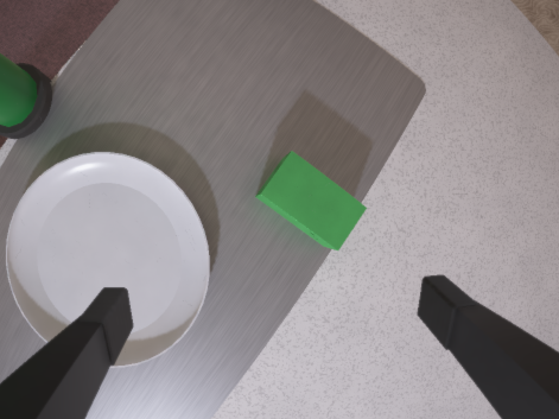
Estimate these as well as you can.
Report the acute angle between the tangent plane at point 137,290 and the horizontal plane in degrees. about 0 degrees
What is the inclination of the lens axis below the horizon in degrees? about 81 degrees
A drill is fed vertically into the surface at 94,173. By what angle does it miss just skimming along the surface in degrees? about 67 degrees
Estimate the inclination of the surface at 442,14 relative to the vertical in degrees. about 90 degrees
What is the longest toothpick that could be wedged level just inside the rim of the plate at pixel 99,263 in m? about 0.228 m
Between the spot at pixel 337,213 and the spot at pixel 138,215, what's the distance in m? about 0.208 m
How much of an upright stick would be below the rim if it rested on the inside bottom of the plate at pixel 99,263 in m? about 0.022 m
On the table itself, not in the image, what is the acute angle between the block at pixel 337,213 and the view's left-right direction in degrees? about 36 degrees
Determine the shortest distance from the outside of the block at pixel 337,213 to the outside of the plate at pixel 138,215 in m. about 0.063 m
